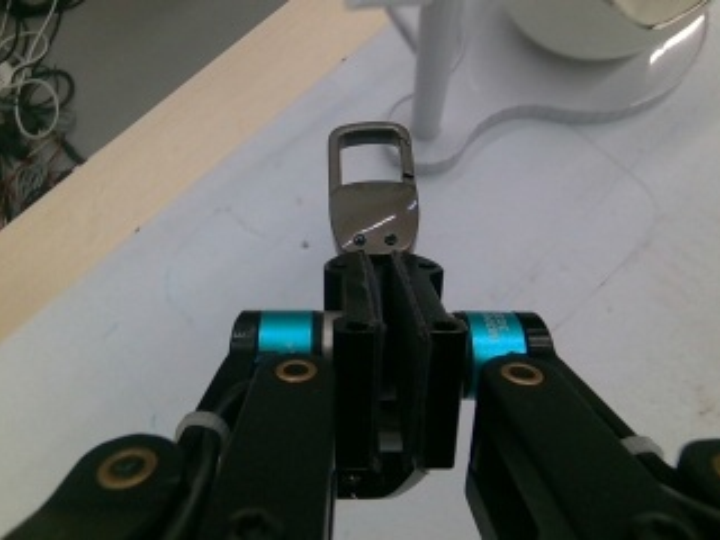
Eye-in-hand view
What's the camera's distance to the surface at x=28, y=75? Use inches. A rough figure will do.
45 in
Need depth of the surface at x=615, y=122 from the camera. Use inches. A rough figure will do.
14 in
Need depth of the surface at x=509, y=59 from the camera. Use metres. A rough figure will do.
0.35 m
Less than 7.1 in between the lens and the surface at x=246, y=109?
no
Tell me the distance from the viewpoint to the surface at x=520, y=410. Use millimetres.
66 mm
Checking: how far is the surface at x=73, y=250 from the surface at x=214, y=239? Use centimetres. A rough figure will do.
12 cm
